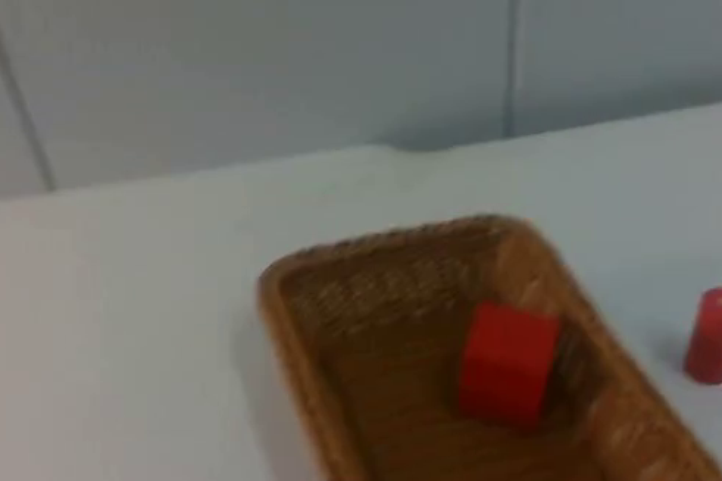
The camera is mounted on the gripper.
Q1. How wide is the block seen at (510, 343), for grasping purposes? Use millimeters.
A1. 49

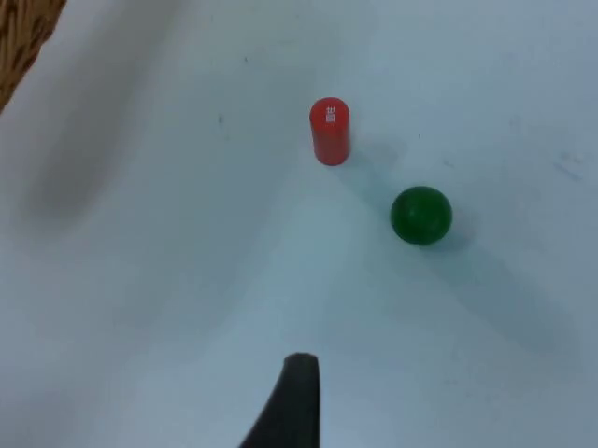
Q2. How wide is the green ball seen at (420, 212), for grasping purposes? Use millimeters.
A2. 43

